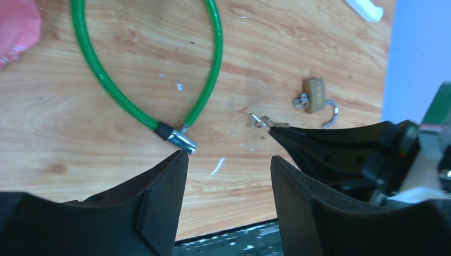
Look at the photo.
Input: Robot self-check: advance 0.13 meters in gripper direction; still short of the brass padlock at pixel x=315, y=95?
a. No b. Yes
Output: b
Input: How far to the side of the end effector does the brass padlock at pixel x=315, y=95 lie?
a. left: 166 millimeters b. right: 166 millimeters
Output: b
